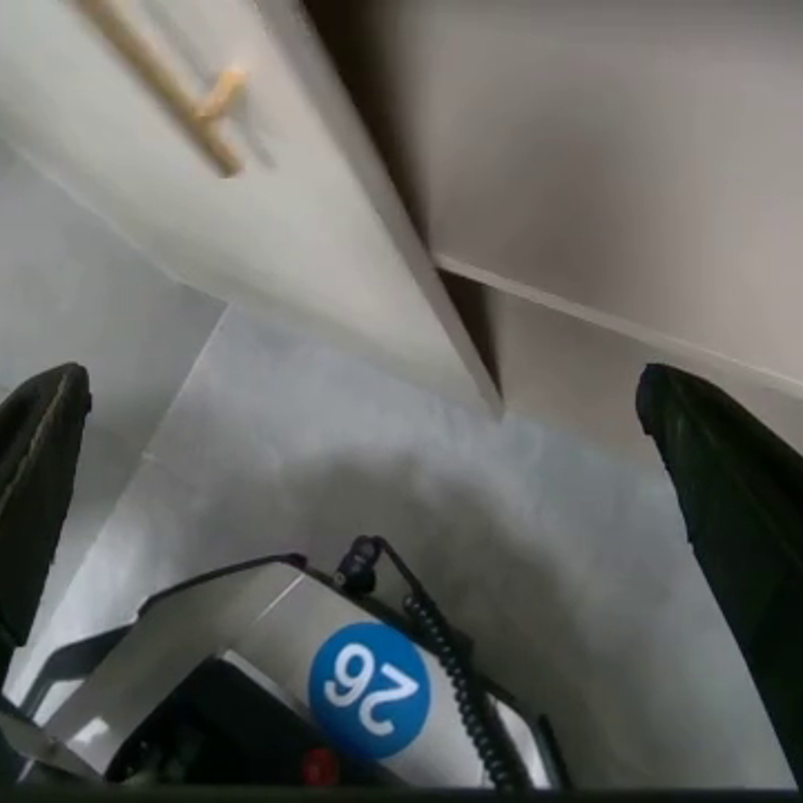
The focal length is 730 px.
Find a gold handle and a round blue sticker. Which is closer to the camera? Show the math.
Gold handle: at (195, 114), depth ≈ 28.2 cm
Round blue sticker: at (369, 683), depth ≈ 54.9 cm
Depths: 28.2 < 54.9
Answer: gold handle
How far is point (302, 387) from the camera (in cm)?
91.5
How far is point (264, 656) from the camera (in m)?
0.580
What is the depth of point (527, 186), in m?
0.451
